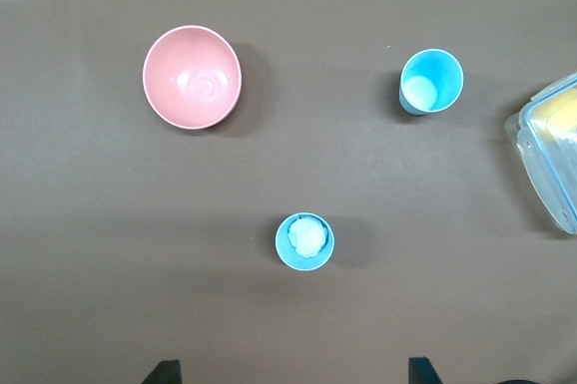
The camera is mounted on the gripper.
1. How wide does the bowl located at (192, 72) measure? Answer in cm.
~13.2 cm
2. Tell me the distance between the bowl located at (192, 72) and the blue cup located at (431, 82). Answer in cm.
~34.1 cm
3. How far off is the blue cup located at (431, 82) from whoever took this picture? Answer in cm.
~54.3 cm
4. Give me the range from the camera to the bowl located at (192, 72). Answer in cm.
~55.1 cm
